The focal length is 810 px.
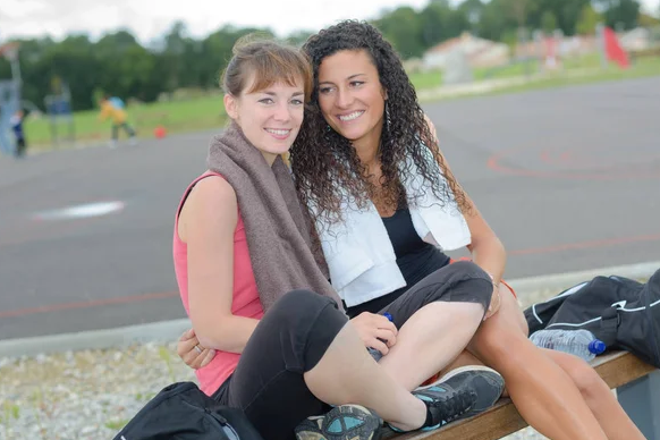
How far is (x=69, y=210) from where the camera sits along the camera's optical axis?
11.2 metres

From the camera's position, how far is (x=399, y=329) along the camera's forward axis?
2346 mm

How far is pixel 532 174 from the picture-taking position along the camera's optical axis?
10008mm

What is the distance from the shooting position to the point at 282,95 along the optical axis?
2.43m

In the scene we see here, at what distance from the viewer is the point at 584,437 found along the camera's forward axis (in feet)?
7.09

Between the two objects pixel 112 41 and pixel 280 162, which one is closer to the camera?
pixel 280 162

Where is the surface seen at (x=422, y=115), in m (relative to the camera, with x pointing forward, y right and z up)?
(2.91, 0.33, 0.38)

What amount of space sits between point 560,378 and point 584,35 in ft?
257

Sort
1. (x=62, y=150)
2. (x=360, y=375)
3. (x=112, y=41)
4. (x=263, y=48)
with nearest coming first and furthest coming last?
(x=360, y=375), (x=263, y=48), (x=62, y=150), (x=112, y=41)

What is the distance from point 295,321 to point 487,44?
7979 centimetres

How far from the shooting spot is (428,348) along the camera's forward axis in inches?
88.1

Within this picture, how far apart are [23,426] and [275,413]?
2.17 m

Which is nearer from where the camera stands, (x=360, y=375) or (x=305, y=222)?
(x=360, y=375)

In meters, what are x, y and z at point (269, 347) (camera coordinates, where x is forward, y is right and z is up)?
(1.94, -0.14, -0.30)

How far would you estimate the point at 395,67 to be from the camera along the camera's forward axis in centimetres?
284

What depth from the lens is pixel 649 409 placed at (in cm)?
268

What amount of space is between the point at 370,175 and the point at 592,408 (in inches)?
41.6

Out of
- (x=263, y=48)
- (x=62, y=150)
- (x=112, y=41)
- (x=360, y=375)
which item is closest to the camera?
(x=360, y=375)

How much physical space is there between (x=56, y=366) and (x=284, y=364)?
2.90 meters

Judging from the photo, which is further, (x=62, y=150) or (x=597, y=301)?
(x=62, y=150)

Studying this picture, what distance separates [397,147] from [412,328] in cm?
81

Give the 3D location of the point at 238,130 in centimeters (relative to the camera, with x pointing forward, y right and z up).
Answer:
(243, -27, 27)

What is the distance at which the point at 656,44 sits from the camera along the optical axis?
51.8 meters
